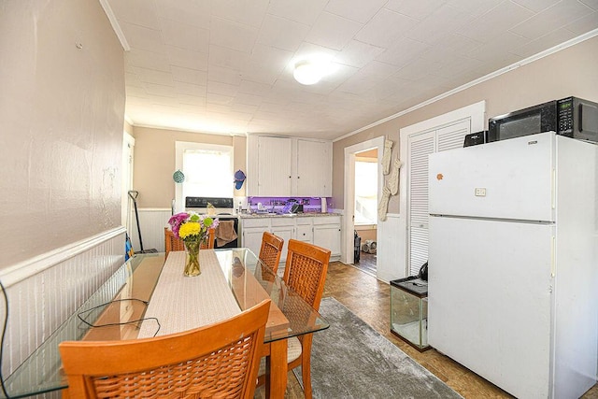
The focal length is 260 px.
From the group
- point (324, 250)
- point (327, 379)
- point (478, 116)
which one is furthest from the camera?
point (478, 116)

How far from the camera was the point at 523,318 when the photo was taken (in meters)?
1.57

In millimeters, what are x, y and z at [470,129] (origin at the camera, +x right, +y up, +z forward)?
(1760, 719, 2662)

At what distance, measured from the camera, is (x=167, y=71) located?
2.44 m

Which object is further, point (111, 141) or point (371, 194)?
point (371, 194)

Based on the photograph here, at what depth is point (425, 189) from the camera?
3.13m

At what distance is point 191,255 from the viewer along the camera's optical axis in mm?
1585

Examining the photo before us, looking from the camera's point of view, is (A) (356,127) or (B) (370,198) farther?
(B) (370,198)

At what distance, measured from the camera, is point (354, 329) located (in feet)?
8.09

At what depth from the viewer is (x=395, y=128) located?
12.0ft

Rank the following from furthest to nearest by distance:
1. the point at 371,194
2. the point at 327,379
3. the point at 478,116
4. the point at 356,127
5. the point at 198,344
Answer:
1. the point at 371,194
2. the point at 356,127
3. the point at 478,116
4. the point at 327,379
5. the point at 198,344

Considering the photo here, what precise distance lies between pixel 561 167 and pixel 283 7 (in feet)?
6.22

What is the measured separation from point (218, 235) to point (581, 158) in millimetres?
3948

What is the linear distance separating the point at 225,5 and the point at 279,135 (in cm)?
336

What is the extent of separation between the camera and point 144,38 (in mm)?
1929

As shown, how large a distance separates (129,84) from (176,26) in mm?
1345

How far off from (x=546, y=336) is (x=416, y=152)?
2288 millimetres

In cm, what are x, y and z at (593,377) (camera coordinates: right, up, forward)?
(198, -119, 174)

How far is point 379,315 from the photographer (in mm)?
2777

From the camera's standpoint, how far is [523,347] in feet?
5.13

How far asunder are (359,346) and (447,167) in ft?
5.36

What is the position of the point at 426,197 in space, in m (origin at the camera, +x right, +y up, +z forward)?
(1.53, 0.02, 3.12)

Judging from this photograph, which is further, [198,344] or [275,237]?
[275,237]
